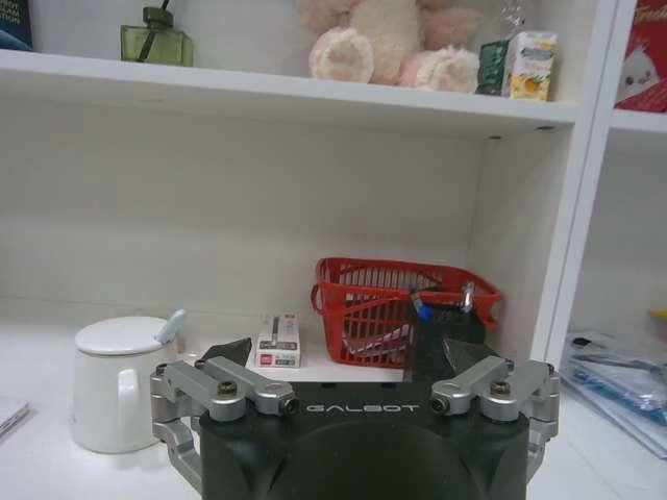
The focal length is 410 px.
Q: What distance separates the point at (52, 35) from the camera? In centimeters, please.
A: 60.9 cm
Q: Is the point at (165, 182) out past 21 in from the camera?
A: yep
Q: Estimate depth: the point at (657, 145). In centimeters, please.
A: 52.6 cm
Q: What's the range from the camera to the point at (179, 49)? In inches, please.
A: 22.9 in
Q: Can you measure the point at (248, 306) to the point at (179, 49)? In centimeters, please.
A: 41.2 cm
